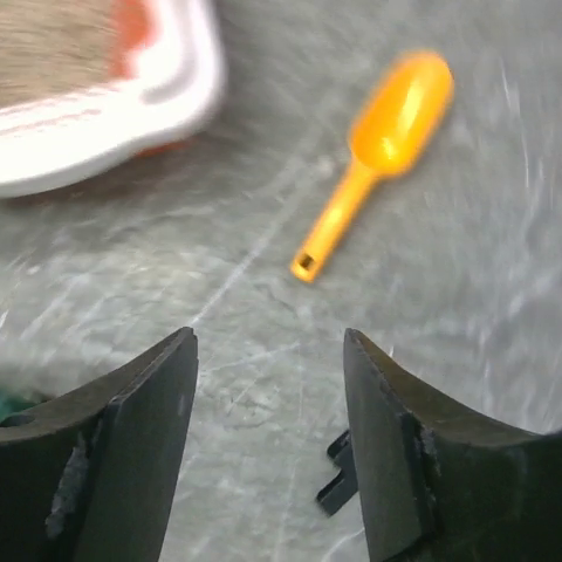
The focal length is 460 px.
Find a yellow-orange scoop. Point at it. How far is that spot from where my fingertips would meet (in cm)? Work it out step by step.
Where the fingertips would meet: pixel (268, 335), depth ≈ 14.9 cm
Yellow-orange scoop: pixel (397, 123), depth ≈ 39.3 cm
Forward = object depth - fingertip depth = 39.3 - 14.9 = 24.4 cm
Right of the fingertips ≈ 10.2 cm
Down from the fingertips ≈ -15.1 cm
Straight-line distance = sqrt(forward^2 + right^2 + down^2) = sqrt(24.4^2 + 10.2^2 + (-15.1)^2) = 30.5 cm
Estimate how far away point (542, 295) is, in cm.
43.4
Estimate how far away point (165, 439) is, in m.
0.11
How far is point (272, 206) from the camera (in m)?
0.43
